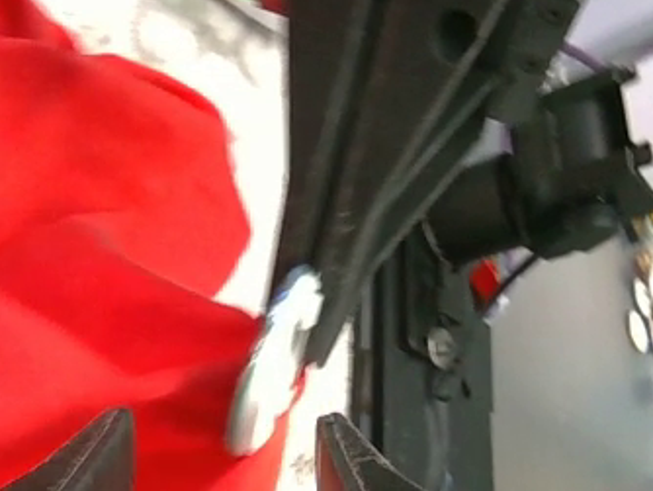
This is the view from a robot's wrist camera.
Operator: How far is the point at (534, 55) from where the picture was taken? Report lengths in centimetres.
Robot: 18.1 cm.
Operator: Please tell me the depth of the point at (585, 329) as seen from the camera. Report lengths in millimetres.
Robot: 732 mm.
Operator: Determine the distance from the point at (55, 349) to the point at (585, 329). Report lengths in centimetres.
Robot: 62.1 cm.
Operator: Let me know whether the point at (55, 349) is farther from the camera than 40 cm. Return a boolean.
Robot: False
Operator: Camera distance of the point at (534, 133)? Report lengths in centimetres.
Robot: 45.8 cm.
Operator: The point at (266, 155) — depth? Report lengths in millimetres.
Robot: 415 mm.
